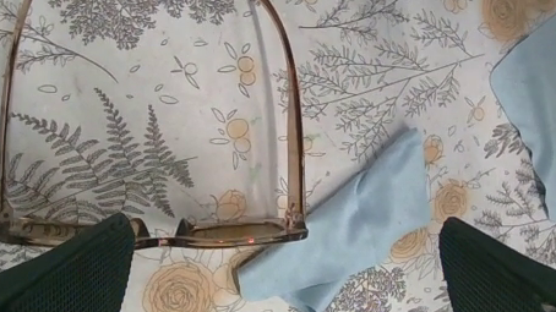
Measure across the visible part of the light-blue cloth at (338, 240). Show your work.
True span ≈ 12.4 cm
Edge pixels: (272, 296), (425, 170)
Apparent span = √((425 - 272)² + (296 - 170)²) = 198 px
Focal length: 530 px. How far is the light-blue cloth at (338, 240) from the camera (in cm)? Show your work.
Distance from the camera = focal length · true span / apparent span = 530 · 12.4 / 198 = 33.2 cm
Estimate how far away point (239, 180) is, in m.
0.300
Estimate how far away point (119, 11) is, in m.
0.272
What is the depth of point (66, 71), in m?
0.263
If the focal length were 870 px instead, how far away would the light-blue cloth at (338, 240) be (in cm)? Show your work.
Distance from the camera = focal length · true span / apparent span = 870 · 12.4 / 198 = 54.5 cm
